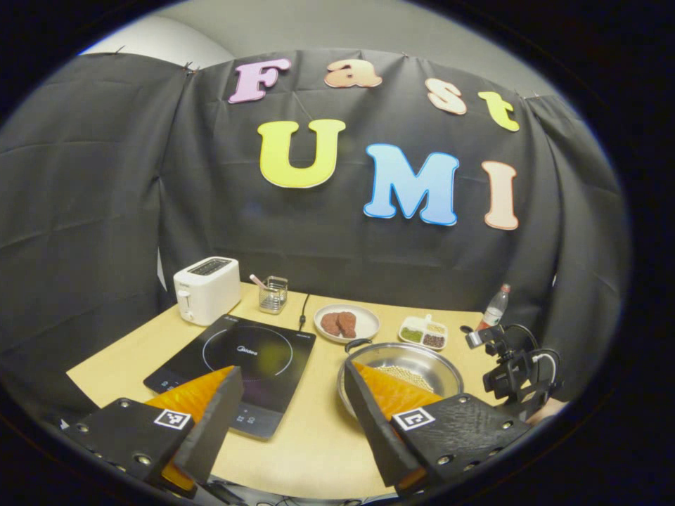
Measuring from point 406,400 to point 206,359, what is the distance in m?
0.455

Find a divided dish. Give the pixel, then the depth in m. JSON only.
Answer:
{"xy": [424, 332], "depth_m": 0.649}

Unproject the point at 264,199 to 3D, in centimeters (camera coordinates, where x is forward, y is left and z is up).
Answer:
(84.4, 28.8, 24.9)

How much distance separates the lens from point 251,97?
0.726 m

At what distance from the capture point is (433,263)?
854 mm

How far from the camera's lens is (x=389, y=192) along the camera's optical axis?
803 mm

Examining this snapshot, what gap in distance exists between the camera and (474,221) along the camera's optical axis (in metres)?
0.794

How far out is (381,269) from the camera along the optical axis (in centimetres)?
88.1

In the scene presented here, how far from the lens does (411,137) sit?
0.734 meters

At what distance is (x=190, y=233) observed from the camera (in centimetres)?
87.8

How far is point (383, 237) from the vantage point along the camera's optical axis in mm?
850

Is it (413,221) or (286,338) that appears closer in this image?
(286,338)

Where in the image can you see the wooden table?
(309,436)

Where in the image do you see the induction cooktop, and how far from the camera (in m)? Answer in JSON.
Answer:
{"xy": [238, 362], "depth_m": 0.398}

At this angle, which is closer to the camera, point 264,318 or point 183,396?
point 183,396

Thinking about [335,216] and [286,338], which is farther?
[335,216]

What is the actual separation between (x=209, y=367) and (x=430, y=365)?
1.695 feet

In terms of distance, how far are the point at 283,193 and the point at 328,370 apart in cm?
71.3

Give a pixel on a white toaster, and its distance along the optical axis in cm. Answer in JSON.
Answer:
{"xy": [205, 288], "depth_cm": 53.5}

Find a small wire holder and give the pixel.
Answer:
(273, 294)

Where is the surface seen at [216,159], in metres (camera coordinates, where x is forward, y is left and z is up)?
(0.809, 0.508, 0.484)

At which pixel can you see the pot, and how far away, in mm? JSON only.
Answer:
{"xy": [403, 365], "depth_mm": 490}

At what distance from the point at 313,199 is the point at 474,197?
0.660m
